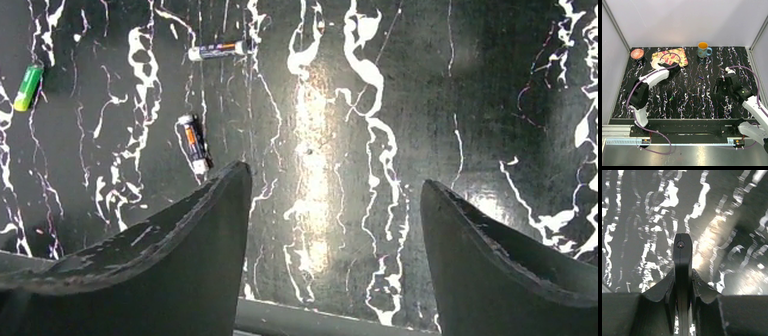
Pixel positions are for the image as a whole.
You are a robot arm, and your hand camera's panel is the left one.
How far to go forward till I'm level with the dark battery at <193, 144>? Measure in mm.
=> 131 mm
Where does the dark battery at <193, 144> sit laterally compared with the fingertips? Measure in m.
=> left: 0.101 m
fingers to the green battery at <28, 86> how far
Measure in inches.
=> 13.5 in
